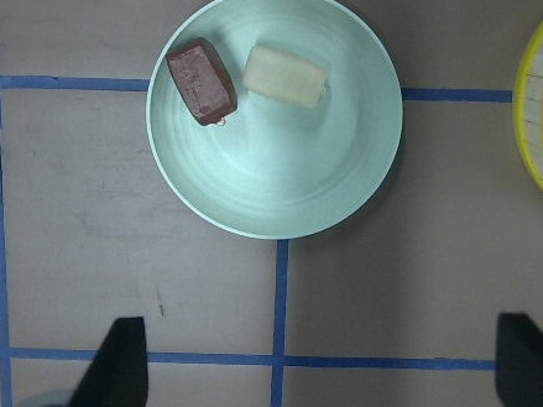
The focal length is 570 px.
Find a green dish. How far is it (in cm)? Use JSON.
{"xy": [285, 171], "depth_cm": 47.6}
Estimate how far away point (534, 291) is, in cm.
49.2
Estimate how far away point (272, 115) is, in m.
0.468
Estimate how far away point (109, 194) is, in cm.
48.2
